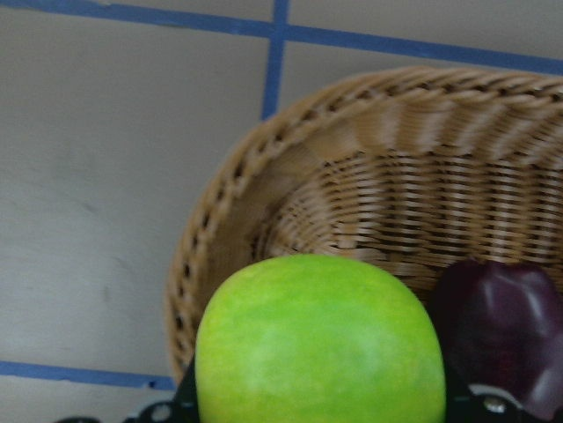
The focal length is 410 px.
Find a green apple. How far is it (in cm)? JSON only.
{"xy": [310, 338], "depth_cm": 13.5}
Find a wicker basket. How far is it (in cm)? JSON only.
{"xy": [409, 171], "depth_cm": 26.0}
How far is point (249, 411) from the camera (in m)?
0.130
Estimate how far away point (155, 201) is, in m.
0.266
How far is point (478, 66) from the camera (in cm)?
26.5
